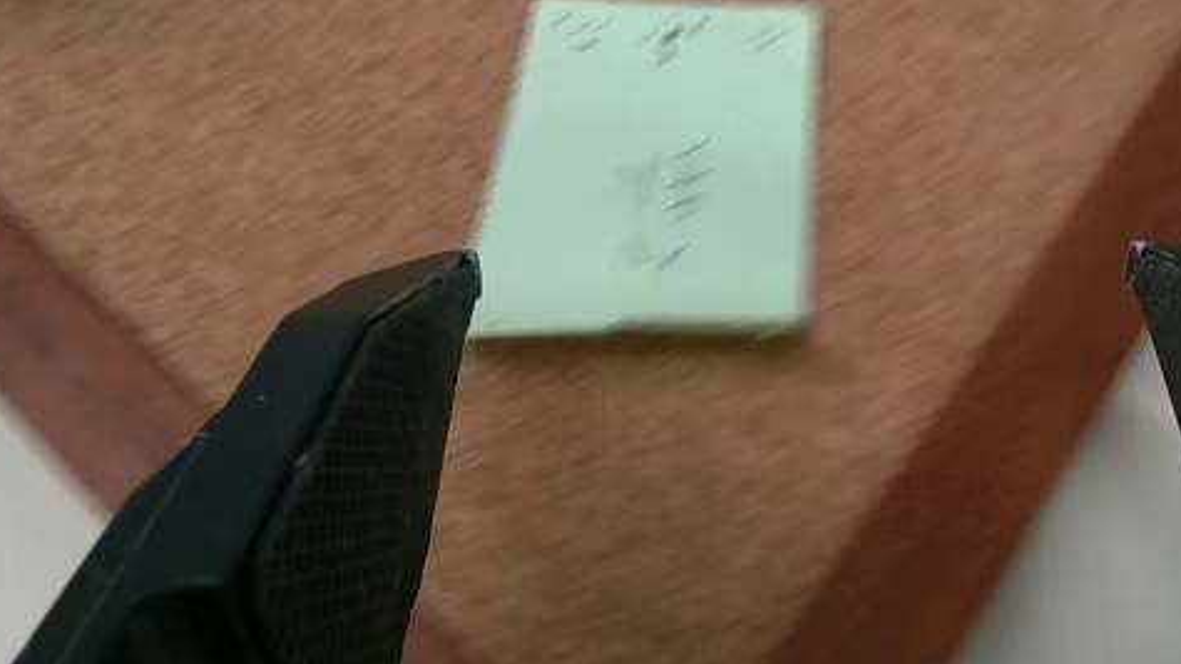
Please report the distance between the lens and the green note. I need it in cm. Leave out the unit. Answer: 15.3
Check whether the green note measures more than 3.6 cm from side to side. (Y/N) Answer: Y
